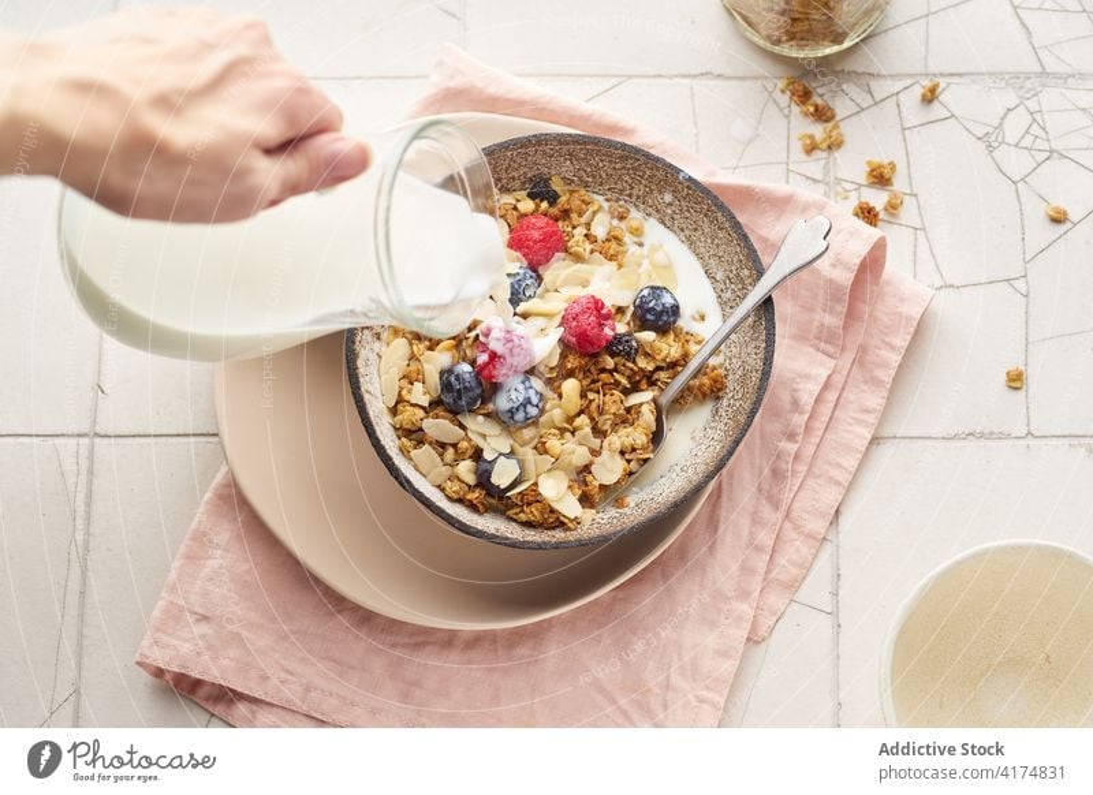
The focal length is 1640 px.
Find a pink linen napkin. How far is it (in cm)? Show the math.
Location: (623, 627)
Endpoints: (230, 720), (929, 294)
Size in pixels = √((929 − 230)² + (720 − 294)²) = 819 px
Physical size ≈ 30.0 cm
Depth = focal length × physical size / size in pixels = 1640 × 30.0 / 819 = 60.1 cm
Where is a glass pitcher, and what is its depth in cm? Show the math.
Location: (299, 258)
Endpoints: (78, 299), (496, 221)
Size in pixels = √((496 − 78)² + (299 − 221)²) = 425 px
Physical size ≈ 13.3 cm
Depth = focal length × physical size / size in pixels = 1640 × 13.3 / 425 = 51.3 cm
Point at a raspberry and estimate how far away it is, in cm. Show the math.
Location: (502, 351)
Endpoints: (497, 317), (504, 379)
Size in pixels = √((504 − 497)² + (379 − 317)²) = 62 px
Physical size ≈ 2.1 cm
Depth = focal length × physical size / size in pixels = 1640 × 2.1 / 62 = 55.5 cm
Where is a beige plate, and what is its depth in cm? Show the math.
Location: (384, 521)
Endpoints: (220, 377), (564, 611)
Size in pixels = √((564 − 220)² + (611 − 377)²) = 416 px
Physical size ≈ 14.9 cm
Depth = focal length × physical size / size in pixels = 1640 × 14.9 / 416 = 58.7 cm
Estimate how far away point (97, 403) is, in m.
0.611
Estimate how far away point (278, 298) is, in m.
0.507
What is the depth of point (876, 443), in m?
0.620
